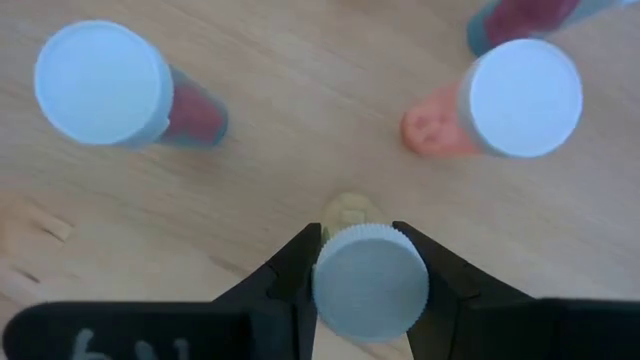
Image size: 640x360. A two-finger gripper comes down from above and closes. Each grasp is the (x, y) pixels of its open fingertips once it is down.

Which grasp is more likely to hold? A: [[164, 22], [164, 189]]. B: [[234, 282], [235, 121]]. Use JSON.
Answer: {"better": "A", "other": "finger_hits_object"}

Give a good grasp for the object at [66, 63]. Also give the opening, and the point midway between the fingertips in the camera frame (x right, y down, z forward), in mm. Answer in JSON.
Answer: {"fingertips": [[137, 184], [190, 29]], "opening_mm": 50, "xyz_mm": [-49, -22, 99]}

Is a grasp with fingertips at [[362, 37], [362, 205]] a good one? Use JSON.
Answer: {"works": false, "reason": "misses"}

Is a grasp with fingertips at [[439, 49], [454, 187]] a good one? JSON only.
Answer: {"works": true}

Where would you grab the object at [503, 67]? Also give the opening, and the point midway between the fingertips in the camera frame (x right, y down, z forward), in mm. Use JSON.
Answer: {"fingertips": [[444, 41], [487, 191]], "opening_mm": 50, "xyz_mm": [46, -20, 103]}

